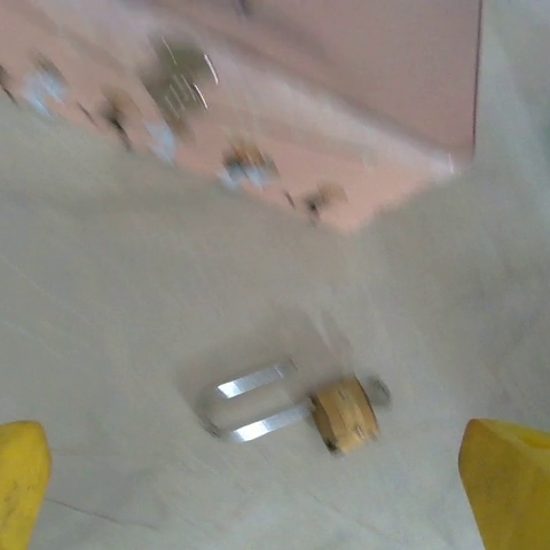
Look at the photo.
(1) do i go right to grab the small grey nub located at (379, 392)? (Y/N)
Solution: Y
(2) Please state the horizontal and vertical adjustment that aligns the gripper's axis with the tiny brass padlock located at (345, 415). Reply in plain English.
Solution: Aligning the claw with the tiny brass padlock located at (345, 415) in the tool frame takes 4.4cm right and 7.9cm down.
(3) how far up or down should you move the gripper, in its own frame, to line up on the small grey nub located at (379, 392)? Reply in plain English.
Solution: The gripper's vertical error to the small grey nub located at (379, 392), expressed in its own frame, is 8.6cm down.
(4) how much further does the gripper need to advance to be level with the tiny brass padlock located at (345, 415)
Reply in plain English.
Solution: In the pointing direction, the distance still to close between the jaws and the tiny brass padlock located at (345, 415) is 9.3cm.
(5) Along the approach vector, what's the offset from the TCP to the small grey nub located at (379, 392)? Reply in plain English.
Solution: In the pointing direction, the distance still to close between the jaws and the small grey nub located at (379, 392) is 11.7cm.
